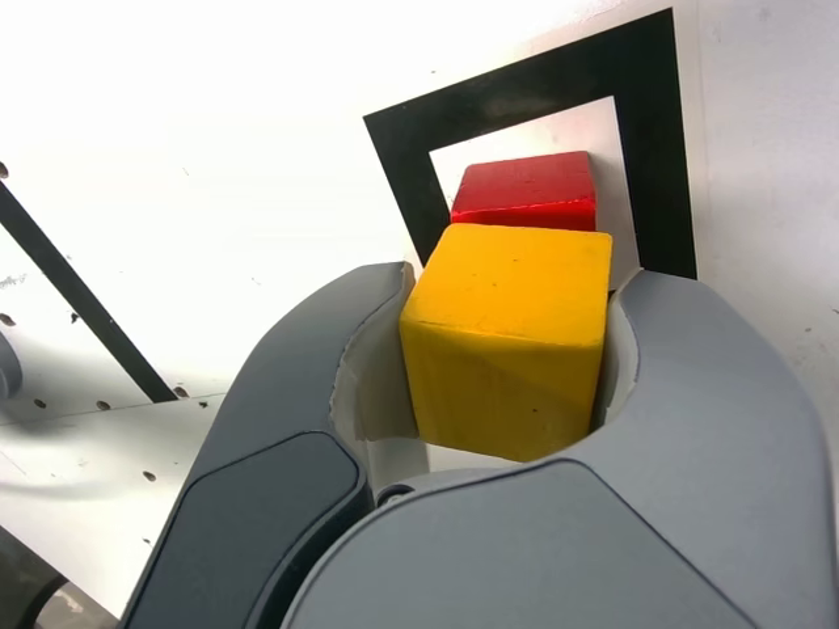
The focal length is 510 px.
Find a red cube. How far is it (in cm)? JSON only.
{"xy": [525, 193], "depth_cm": 14.9}
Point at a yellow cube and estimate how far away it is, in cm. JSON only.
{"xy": [507, 340], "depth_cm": 9.6}
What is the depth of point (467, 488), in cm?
6.1
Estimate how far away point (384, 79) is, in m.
0.167
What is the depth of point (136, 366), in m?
0.281
